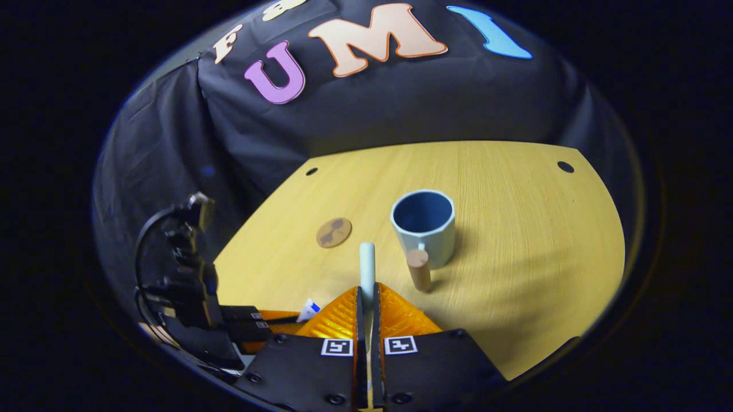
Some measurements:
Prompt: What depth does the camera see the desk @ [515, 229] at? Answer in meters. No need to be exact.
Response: Roughly 0.22 meters.

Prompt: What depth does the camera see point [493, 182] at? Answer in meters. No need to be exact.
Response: Roughly 0.32 meters.

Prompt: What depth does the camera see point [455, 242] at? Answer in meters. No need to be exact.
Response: Roughly 0.26 meters.

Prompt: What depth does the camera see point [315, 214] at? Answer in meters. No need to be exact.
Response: Roughly 0.46 meters.

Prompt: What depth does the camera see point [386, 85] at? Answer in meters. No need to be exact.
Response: Roughly 0.43 meters.

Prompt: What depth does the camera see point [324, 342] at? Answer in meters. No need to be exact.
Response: Roughly 0.06 meters.

